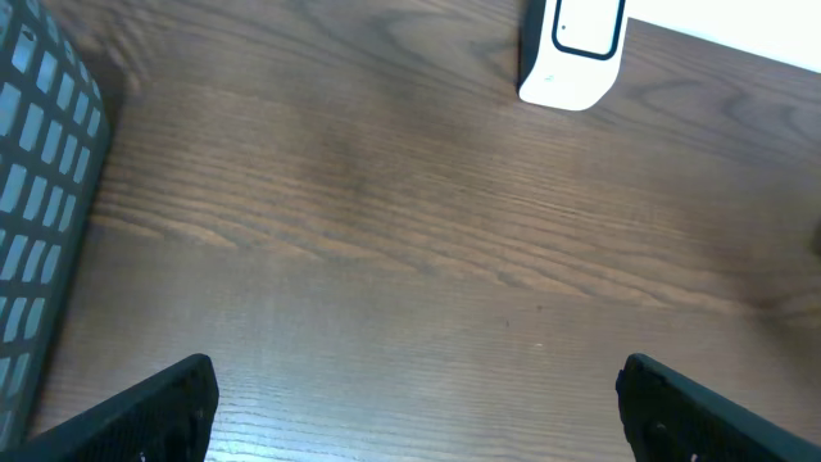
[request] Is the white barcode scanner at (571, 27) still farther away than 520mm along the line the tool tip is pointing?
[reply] no
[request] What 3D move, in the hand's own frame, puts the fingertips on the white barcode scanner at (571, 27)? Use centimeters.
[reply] The gripper should go 15.2cm to the right, 7.3cm up and 37.5cm forward.
